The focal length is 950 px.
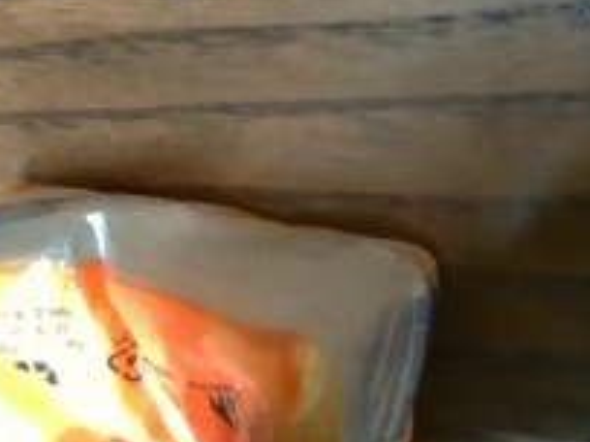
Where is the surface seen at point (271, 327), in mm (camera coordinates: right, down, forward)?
(-2, 9, 83)

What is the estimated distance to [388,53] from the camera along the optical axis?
84 mm

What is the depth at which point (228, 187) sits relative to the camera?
98 mm

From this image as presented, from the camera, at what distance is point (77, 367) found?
0.104 meters

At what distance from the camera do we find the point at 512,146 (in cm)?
8.2

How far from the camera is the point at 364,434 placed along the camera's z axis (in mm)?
88

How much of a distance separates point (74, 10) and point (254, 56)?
0.021 metres

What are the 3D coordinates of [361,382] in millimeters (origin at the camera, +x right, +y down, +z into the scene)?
(6, 14, 85)

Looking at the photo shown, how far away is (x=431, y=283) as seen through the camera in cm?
9.1

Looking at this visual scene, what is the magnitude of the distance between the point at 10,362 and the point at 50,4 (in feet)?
0.134

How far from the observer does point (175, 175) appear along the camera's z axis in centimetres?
10.0

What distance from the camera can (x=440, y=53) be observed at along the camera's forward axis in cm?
8.2

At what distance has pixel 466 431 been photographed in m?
0.098

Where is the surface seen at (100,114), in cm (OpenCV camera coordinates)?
(-2.1, -1.1, 10.1)
